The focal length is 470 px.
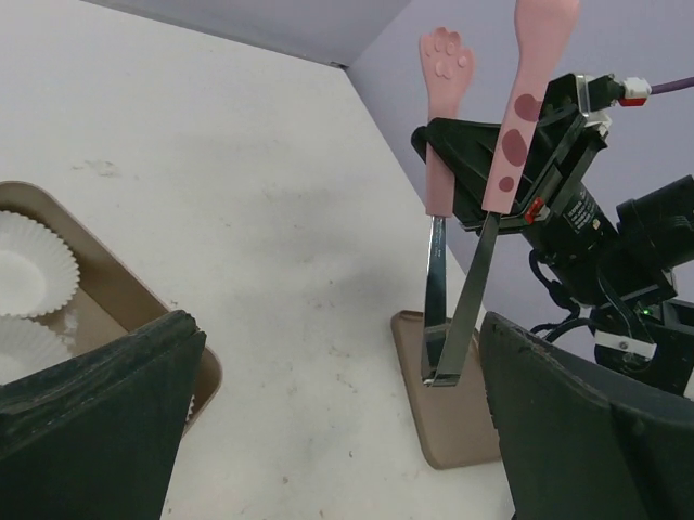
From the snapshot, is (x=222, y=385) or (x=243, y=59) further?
(x=243, y=59)

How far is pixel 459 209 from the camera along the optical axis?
1.084ft

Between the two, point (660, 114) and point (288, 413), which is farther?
point (660, 114)

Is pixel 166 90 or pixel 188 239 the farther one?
pixel 166 90

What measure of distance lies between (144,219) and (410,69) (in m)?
0.586

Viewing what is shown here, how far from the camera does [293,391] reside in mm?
419

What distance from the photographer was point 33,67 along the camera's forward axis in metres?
0.401

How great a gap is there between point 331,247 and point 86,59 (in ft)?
1.020

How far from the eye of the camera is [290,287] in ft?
1.580

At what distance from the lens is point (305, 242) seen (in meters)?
0.533

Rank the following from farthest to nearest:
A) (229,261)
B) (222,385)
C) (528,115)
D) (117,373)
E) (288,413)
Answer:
(229,261)
(288,413)
(222,385)
(528,115)
(117,373)

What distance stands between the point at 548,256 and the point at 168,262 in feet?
1.001

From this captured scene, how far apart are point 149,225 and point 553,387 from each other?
1.248 feet

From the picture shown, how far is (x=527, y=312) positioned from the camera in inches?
30.36

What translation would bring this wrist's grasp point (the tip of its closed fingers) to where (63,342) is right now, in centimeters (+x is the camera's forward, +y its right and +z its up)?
(13.8, -17.1, -3.2)

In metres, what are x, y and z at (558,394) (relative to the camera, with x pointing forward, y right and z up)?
(0.088, 0.040, -0.026)

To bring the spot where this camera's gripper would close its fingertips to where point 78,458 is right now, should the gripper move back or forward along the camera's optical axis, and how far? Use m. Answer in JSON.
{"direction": "back", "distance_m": 0.064}

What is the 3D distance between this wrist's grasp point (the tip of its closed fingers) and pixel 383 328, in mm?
410

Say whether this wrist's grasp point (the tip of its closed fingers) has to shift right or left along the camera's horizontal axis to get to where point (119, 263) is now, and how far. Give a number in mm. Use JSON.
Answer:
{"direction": "left", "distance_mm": 143}

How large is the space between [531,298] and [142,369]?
29.31 inches

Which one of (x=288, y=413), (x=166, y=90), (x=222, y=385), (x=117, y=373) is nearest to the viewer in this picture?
(x=117, y=373)

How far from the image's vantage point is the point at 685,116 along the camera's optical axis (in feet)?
1.998

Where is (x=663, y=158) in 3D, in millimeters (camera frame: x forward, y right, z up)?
(632, 431, 138)

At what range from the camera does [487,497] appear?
0.528 meters

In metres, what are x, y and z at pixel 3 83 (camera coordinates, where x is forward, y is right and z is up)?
(0.375, -0.275, 0.141)

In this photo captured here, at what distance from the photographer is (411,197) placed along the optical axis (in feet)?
2.525

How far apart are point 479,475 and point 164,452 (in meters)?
0.504
